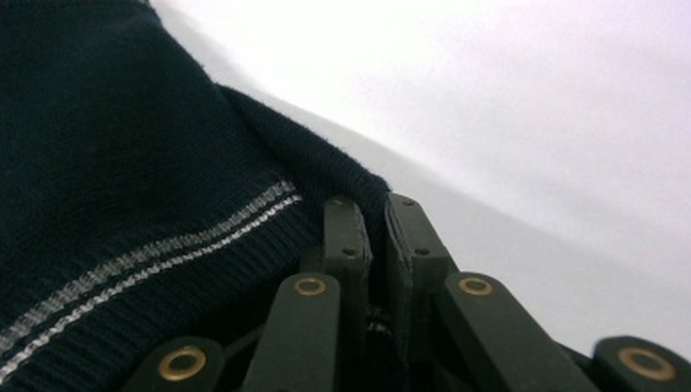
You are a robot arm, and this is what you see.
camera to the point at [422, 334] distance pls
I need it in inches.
Approximately 3.2 inches

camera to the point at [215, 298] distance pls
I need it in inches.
Approximately 3.4 inches

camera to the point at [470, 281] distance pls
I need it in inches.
Approximately 2.8 inches

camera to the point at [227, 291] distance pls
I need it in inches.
Approximately 3.5 inches

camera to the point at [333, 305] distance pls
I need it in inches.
Approximately 2.6 inches

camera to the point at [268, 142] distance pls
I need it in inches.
Approximately 5.1 inches

